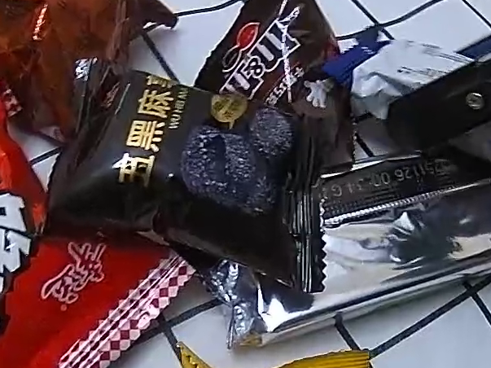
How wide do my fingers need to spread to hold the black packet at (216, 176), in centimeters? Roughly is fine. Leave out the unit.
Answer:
4
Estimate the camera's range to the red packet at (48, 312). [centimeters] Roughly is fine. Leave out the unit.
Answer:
15
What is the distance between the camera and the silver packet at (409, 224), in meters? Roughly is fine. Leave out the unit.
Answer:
0.18
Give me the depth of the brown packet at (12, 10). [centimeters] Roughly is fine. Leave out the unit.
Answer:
16
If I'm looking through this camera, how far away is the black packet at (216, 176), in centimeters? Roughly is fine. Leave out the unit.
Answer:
15
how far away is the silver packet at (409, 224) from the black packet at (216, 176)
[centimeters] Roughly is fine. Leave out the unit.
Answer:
6
